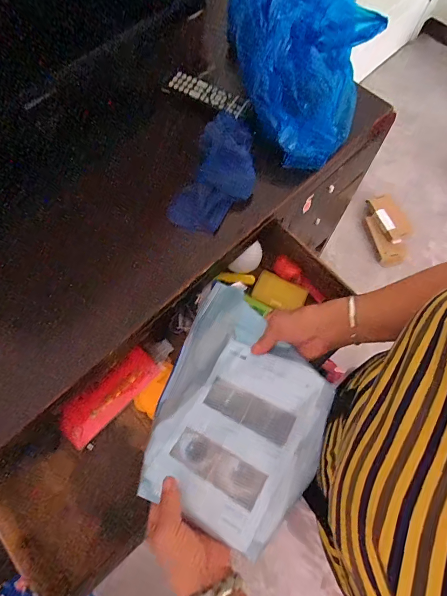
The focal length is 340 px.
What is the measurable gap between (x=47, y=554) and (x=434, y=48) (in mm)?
2599

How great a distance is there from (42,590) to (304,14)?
95.3 centimetres

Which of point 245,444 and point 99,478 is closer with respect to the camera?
point 245,444

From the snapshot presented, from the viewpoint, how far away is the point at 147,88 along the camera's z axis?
0.628m

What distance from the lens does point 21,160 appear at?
23.88 inches

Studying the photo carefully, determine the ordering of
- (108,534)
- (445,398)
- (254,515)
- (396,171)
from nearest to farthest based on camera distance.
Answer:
(445,398) → (254,515) → (108,534) → (396,171)

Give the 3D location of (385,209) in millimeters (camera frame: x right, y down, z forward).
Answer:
(717, -390, 1494)

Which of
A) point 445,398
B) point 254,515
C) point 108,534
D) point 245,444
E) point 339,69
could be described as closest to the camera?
point 445,398

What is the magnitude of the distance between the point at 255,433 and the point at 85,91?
0.641 m

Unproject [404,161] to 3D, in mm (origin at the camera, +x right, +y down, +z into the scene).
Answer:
(896, -674, 1670)

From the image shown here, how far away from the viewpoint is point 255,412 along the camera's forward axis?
0.441m

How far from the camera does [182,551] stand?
1.119ft

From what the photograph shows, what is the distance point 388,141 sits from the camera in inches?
66.09

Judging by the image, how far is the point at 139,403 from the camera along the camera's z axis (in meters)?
0.592

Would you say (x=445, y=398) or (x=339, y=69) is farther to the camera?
(x=339, y=69)

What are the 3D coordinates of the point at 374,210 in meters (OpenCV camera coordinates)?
(0.667, -0.384, 1.490)

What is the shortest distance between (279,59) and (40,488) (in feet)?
2.496

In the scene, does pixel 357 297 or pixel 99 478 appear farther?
pixel 99 478

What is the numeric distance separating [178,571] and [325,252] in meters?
1.365

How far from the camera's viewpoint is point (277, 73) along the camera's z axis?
53.4 centimetres

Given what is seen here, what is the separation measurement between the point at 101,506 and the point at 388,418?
1.589 ft

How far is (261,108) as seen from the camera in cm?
55.2

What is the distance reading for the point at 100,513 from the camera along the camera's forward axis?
52.8 cm
